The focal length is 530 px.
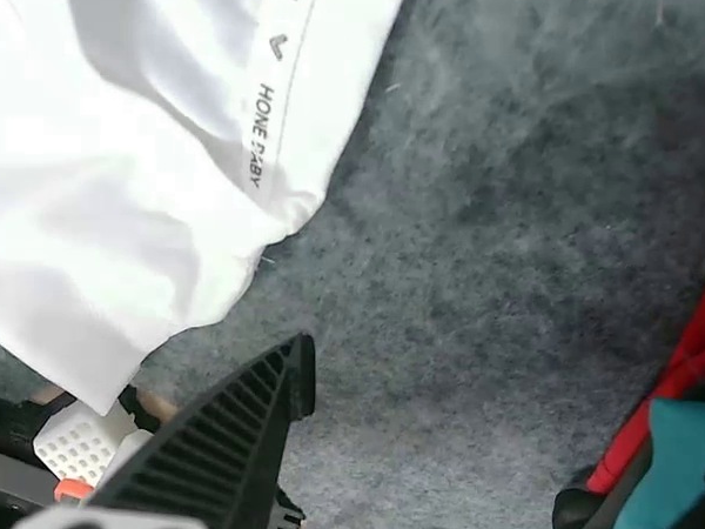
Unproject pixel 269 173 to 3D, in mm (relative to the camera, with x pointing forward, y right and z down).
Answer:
(145, -23, -25)

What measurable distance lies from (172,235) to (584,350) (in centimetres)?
13.3

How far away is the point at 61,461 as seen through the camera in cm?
24.5

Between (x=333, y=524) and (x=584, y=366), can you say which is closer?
(x=584, y=366)

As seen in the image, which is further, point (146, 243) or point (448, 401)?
point (448, 401)

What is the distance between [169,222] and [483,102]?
99 mm

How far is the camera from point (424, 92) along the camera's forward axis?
12.5 centimetres

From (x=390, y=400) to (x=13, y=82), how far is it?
0.16 metres

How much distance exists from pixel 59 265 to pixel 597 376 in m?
0.18

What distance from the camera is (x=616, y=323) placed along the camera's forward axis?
0.16 m

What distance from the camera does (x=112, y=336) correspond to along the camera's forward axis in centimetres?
18.9

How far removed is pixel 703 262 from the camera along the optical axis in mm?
138

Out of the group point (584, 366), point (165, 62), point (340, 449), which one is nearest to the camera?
point (165, 62)

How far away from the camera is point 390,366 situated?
187mm

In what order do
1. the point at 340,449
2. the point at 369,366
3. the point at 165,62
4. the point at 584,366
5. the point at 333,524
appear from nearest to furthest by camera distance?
the point at 165,62, the point at 584,366, the point at 369,366, the point at 340,449, the point at 333,524

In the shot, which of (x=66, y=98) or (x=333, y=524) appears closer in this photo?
(x=66, y=98)

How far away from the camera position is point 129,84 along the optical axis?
13.9 centimetres

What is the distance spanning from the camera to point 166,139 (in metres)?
0.14

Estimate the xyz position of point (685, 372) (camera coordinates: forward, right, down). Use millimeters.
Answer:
(144, 90, 29)

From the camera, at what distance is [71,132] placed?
15.2cm

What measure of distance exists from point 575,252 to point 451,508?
0.15 metres

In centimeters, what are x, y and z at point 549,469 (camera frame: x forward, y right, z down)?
(20.6, 7.7, 8.0)

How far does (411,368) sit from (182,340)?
3.42 inches
